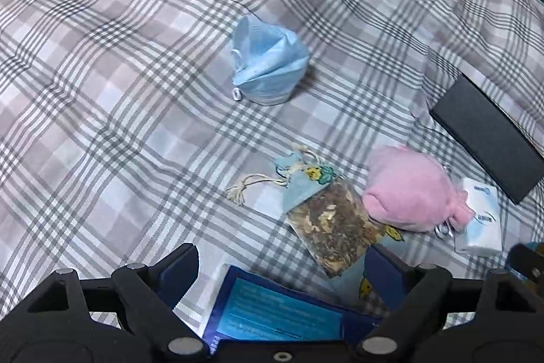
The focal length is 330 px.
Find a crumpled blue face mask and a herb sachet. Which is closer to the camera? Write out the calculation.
Crumpled blue face mask: at (270, 66), depth ~ 29.9 cm
Herb sachet: at (332, 227), depth ~ 24.9 cm
Comparison: 24.9 < 29.9
Closer: herb sachet
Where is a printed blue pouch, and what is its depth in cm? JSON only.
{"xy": [303, 178], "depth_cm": 25.5}
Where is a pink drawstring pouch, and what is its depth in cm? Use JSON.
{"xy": [411, 194], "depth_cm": 25.7}
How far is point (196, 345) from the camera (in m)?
0.062
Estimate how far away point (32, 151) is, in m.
0.249
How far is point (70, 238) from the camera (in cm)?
23.5
